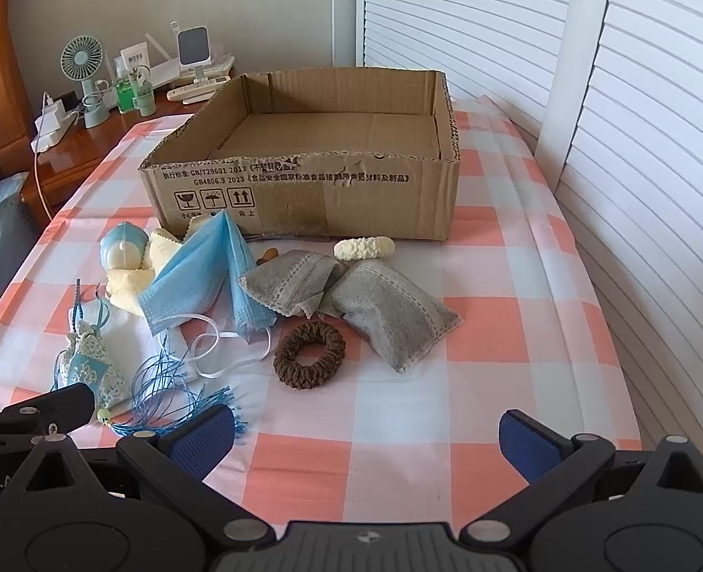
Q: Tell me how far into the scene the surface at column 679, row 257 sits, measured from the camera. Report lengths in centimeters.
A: About 29.5 cm from the camera.
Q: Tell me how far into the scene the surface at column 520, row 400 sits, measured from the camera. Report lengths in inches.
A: Roughly 9.1 in from the viewpoint.
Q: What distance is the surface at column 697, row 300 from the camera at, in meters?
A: About 0.282 m.
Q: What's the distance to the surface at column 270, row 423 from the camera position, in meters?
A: Roughly 0.232 m from the viewpoint.
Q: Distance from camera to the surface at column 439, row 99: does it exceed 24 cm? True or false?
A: true
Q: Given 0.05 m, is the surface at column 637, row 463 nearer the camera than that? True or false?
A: false
